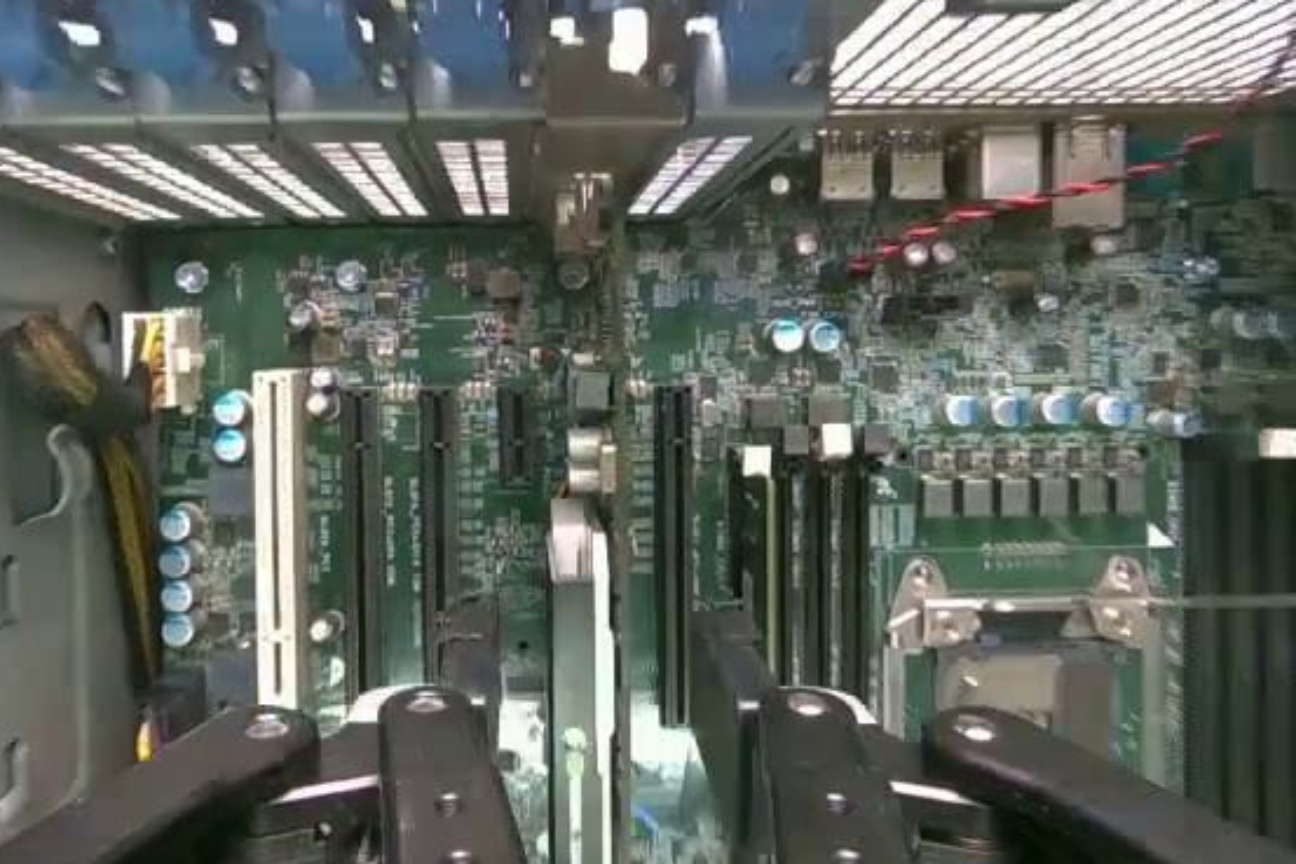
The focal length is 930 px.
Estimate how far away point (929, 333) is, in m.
0.247
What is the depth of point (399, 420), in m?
0.244
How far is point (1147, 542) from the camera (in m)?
0.249
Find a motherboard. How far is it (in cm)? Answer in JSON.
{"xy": [870, 420], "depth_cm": 24.7}
